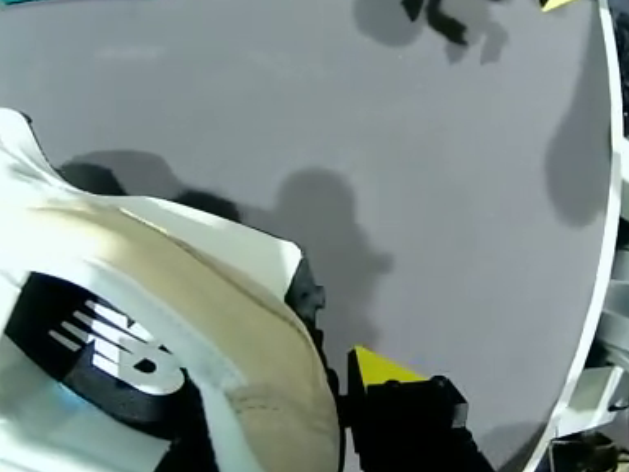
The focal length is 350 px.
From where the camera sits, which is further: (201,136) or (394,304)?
(394,304)

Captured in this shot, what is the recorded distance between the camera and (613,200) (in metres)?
0.36

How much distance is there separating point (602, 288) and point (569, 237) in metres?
0.12

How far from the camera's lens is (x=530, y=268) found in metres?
0.35

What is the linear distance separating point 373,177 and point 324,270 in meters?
0.10

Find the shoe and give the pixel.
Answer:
[74,324]

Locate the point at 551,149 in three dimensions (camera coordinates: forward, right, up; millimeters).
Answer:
(340, 287, 103)

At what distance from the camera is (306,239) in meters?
0.32

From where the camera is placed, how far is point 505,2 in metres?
0.32

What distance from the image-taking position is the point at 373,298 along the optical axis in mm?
330

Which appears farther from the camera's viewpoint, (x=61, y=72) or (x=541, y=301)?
(x=541, y=301)

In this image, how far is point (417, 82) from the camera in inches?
12.52

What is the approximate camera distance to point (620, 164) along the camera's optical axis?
364 mm

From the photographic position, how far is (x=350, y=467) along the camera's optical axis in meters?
0.34

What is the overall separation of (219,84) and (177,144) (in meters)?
0.07

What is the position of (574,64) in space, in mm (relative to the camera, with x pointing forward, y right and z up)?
(338, 362, 238)

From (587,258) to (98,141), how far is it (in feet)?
1.98
